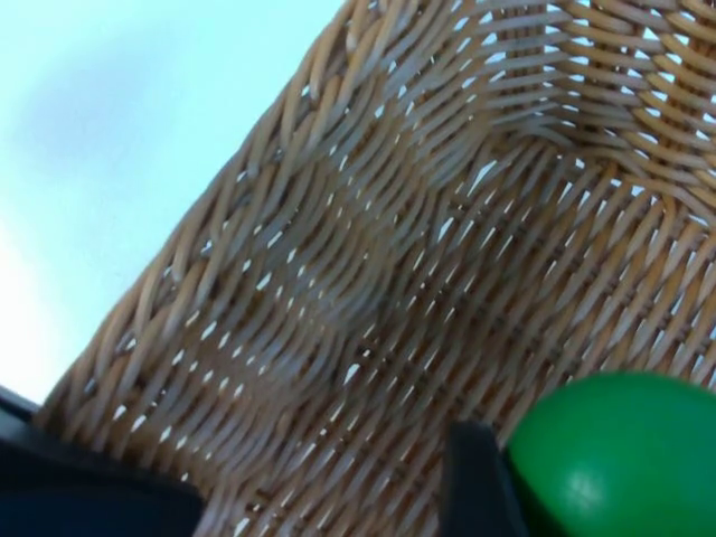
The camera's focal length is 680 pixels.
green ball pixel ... [621, 453]
